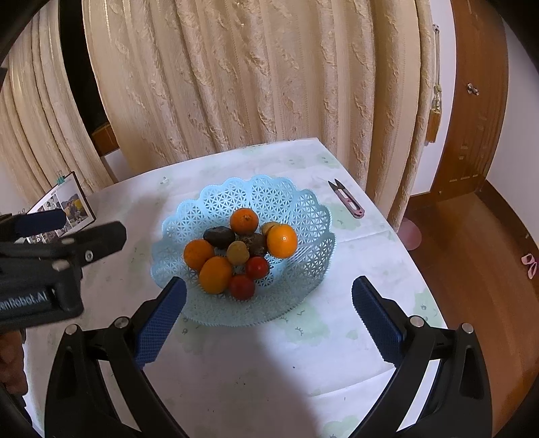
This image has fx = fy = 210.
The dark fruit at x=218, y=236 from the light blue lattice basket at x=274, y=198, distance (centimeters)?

~9.5 cm.

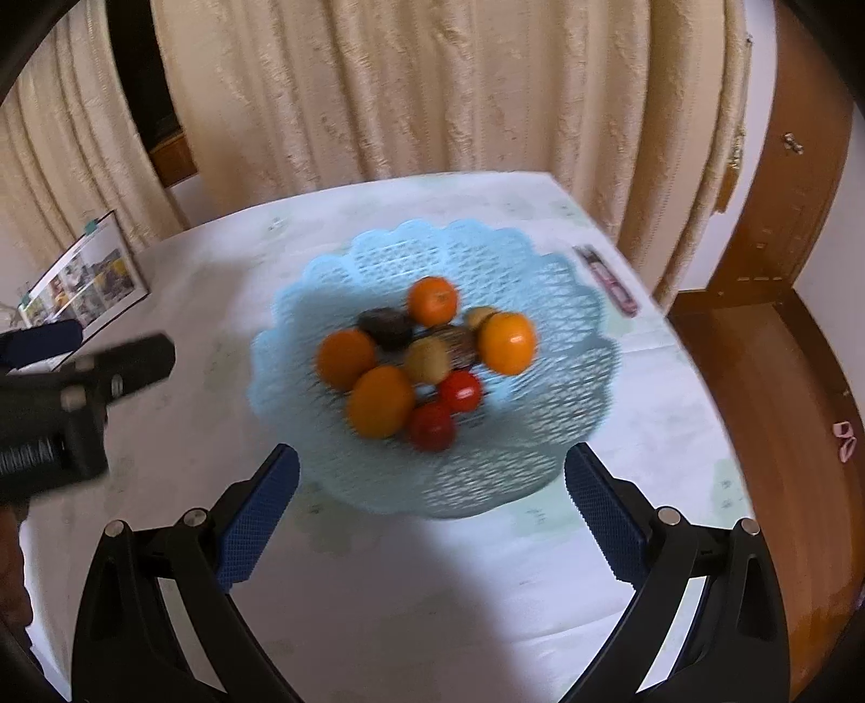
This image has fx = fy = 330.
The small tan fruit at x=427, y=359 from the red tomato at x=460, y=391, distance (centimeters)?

~2.6 cm.

